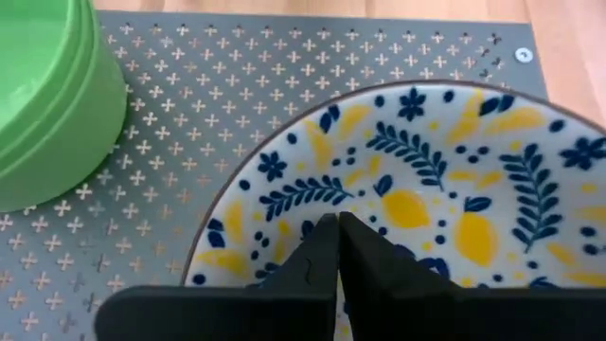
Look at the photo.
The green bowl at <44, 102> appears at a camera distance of 10.3 cm.
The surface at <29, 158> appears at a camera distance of 10.8 cm.
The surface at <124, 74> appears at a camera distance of 17.5 cm.
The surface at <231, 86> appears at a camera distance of 17.2 cm.
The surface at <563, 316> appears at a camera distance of 3.4 cm.
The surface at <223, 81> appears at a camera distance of 17.3 cm.
